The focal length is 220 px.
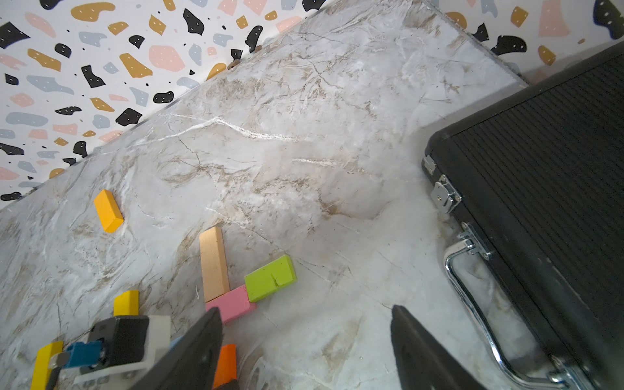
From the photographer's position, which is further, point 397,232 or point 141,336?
point 397,232

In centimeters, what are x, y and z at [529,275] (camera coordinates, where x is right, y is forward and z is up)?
(16.1, 15.8, -5.5)

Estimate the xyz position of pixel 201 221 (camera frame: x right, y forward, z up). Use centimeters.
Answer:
(-16.9, 34.7, -4.1)

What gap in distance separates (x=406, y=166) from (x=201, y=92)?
440 mm

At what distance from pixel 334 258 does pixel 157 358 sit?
0.183 metres

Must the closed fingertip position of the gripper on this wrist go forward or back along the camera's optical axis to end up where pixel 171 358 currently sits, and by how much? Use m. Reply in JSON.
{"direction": "back", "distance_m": 0.028}

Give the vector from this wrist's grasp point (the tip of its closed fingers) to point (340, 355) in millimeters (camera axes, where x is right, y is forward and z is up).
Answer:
(33, 131, -105)

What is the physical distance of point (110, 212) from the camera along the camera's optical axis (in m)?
0.401

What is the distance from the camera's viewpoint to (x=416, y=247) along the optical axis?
0.240 meters

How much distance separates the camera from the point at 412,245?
9.53 inches

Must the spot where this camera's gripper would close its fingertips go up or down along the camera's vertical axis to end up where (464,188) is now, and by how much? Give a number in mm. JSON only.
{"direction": "up", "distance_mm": 55}

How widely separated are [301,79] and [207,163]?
0.716 feet

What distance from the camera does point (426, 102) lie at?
0.299m

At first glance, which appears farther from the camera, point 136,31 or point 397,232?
point 136,31

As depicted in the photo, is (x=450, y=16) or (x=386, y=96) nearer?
(x=386, y=96)

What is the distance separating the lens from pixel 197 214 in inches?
13.97

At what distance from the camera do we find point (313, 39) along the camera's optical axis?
42.1 centimetres

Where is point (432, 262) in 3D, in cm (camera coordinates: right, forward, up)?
(13.2, 23.1, -6.8)

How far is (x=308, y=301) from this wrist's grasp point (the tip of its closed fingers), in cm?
17.3

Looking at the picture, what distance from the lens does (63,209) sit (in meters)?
0.478

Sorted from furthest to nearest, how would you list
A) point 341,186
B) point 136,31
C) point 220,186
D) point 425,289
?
1. point 136,31
2. point 220,186
3. point 341,186
4. point 425,289

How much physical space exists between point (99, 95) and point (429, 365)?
67.9cm

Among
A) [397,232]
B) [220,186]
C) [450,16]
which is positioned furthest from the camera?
[450,16]

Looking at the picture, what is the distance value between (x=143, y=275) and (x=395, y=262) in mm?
371

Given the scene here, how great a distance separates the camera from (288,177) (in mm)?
326

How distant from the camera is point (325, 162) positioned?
12.39 inches

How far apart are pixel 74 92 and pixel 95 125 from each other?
0.078m
